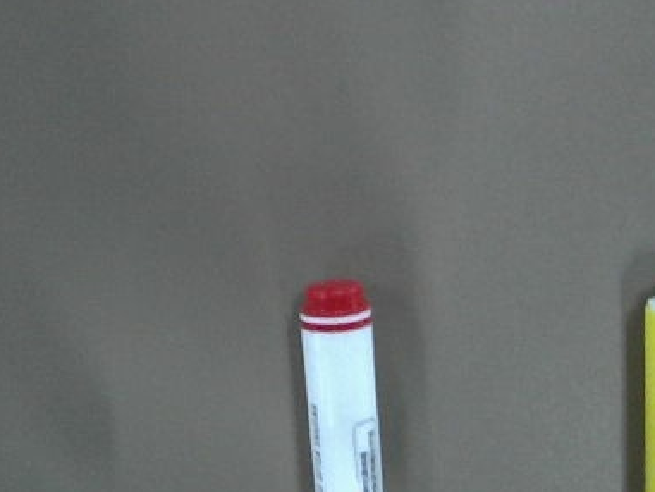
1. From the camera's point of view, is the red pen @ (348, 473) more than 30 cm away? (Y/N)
N
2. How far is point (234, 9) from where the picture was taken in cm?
16.5 cm
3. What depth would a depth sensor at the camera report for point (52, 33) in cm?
16.7 cm
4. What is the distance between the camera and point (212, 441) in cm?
18.2 cm
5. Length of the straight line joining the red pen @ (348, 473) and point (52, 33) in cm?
11.4 cm
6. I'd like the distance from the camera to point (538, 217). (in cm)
17.2 cm
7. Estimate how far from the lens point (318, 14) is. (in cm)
16.5 cm
